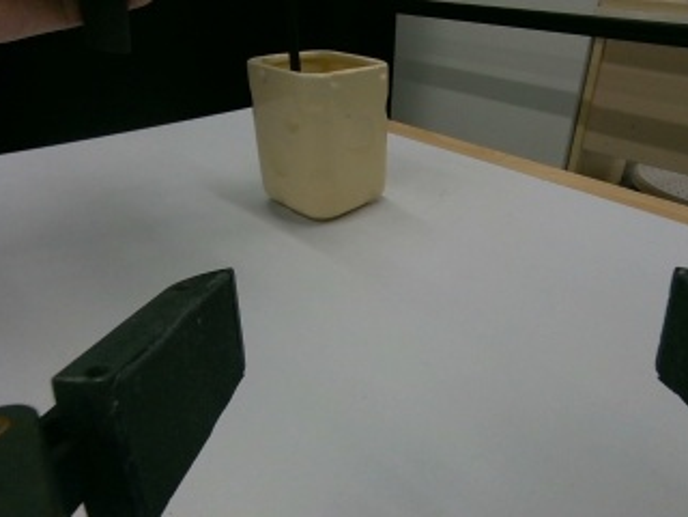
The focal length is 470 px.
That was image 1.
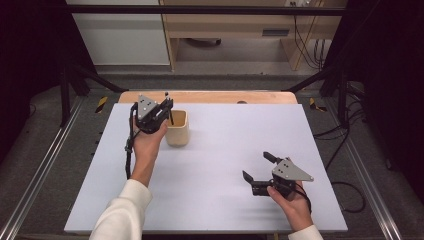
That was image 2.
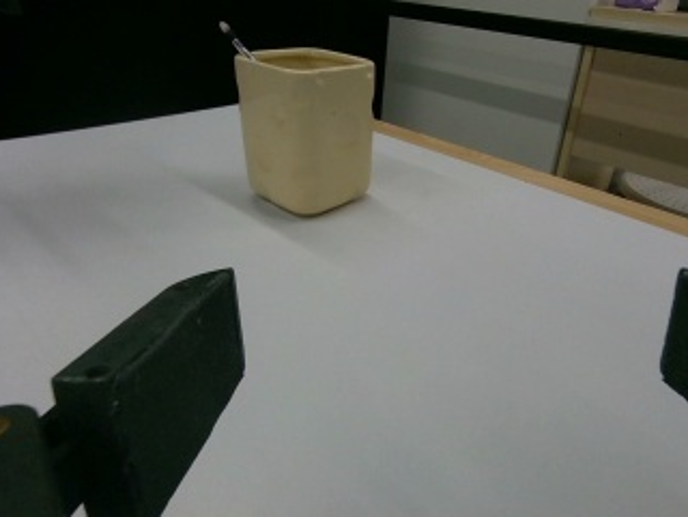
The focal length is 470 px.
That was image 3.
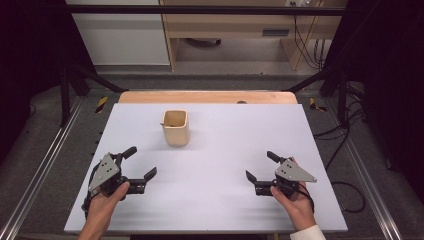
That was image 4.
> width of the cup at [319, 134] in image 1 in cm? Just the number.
9.6
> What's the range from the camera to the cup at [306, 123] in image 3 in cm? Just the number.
32.1
